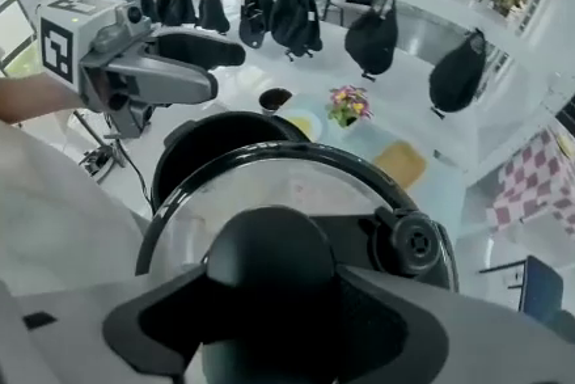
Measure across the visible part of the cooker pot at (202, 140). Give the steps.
Real size ≈ 21.5 cm
Edge pixels: (153, 175), (278, 117)
Size in the image = √((278 - 153)² + (175 - 117)²) = 138 px
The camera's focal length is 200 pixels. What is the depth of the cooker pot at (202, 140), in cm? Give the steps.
Distance from the camera = focal length × real size / size in the image = 200 × 21.5 / 138 = 31.2 cm
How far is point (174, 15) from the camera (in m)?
0.800
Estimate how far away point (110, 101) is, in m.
0.151
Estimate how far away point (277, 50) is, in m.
0.833
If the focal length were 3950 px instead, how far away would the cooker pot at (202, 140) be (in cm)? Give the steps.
Distance from the camera = focal length × real size / size in the image = 3950 × 21.5 / 138 = 615.4 cm
